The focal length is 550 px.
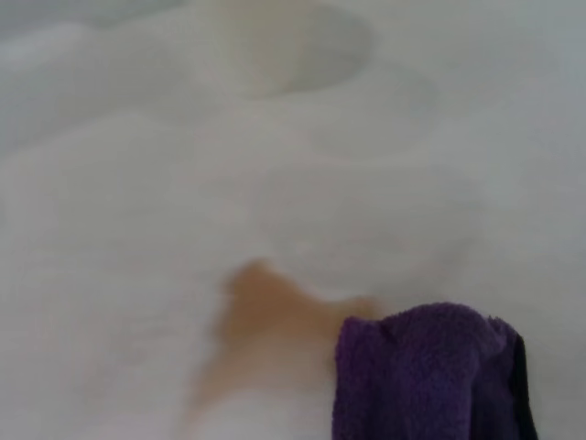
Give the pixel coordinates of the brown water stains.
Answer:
[265, 339]

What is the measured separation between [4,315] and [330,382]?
0.472 ft

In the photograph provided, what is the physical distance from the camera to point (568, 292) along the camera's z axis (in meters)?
0.244

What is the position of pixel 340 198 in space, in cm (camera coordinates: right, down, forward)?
(2.0, -1.1, 27.4)

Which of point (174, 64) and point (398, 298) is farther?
point (174, 64)

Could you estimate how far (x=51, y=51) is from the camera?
343mm

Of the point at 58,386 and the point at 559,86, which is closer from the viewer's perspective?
the point at 58,386

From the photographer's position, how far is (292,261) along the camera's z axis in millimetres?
254

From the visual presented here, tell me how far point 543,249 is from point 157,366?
0.178 m

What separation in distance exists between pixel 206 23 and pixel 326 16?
7.6cm

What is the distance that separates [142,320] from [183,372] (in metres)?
0.031

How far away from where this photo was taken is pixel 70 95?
0.321 m

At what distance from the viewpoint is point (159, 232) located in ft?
0.871

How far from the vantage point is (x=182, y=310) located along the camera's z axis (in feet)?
0.791

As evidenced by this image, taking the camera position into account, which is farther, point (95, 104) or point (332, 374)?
point (95, 104)

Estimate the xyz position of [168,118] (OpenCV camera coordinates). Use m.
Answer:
(-0.073, -0.057, 0.309)

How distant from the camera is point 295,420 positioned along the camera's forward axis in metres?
0.214

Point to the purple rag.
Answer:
(417, 376)

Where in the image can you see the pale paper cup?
[274,41]

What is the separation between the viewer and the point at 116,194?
0.916ft
